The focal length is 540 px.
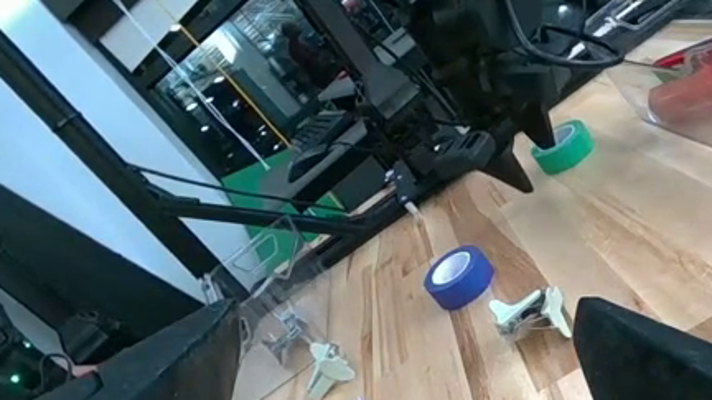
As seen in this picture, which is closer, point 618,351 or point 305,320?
point 618,351

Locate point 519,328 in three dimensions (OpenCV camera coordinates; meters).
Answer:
(0.119, 0.093, 0.382)

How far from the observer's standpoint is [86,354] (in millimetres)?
837

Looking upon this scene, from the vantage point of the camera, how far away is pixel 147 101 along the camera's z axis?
142.09 inches

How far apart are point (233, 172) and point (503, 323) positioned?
11.509 ft

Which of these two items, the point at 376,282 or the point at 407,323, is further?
the point at 376,282

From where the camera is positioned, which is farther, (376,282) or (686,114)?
(376,282)

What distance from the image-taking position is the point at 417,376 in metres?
0.435

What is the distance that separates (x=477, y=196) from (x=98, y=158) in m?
0.510

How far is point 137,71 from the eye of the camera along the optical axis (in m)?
3.606

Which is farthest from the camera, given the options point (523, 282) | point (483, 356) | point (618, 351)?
point (523, 282)

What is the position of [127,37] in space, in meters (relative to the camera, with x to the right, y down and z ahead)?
(-1.480, -1.055, 3.557)

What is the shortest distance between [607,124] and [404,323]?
30.7cm

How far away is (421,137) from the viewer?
75.3 centimetres

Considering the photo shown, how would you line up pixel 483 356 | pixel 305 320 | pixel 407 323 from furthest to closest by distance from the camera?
1. pixel 305 320
2. pixel 407 323
3. pixel 483 356

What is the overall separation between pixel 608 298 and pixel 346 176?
2.947 ft

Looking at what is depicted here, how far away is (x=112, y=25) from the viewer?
3546 mm

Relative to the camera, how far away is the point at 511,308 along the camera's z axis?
39.0 centimetres

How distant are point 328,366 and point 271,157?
328.9 cm

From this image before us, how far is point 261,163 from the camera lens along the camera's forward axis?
12.192 ft

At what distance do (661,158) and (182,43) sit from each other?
11.663 feet

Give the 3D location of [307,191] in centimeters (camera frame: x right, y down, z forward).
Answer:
(-10.8, -1.7, 121.0)

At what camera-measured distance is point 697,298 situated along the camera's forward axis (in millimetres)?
311
